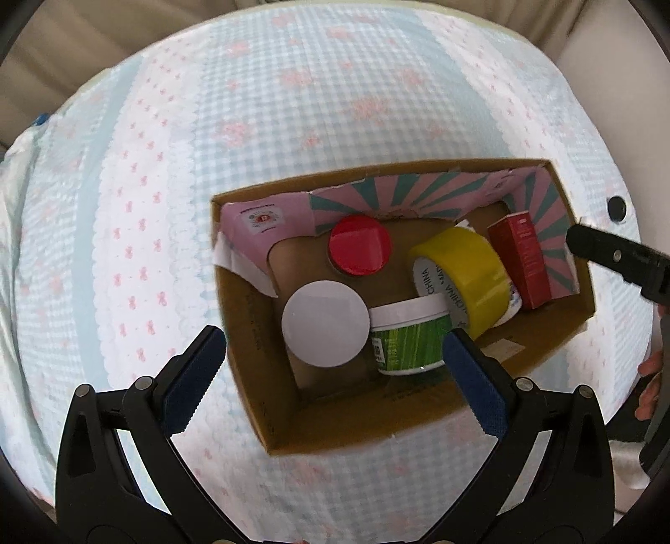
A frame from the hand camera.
Q: Would the red-lidded jar at (359, 246) go between two walls 0.09 m apart? (Y/N)
A: Y
Q: Kindly provide the distance between the green tub at (408, 339) and the white-lidded jar at (325, 323).
A: My estimate is 0.062 m.
Q: Order the red carton at (521, 260) and the green tub at (408, 339) by distance to the camera: which is closest?
A: The green tub, I think.
Q: Compute the depth of the yellow tape roll at (465, 272) in camera coordinates.
A: Depth: 0.162 m.
Q: Could you check which is nearer to the camera, the cardboard box at (268, 402) or the red-lidded jar at (359, 246)?
A: The cardboard box sits closer.
